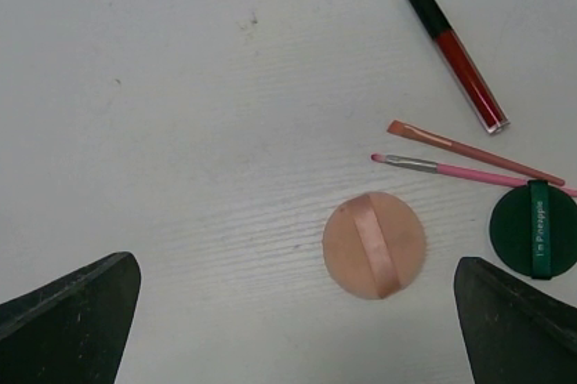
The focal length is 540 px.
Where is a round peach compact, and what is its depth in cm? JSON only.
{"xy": [374, 238], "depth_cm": 29.9}
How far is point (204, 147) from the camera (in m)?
0.33
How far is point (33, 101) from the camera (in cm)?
34.8
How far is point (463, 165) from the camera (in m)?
0.31
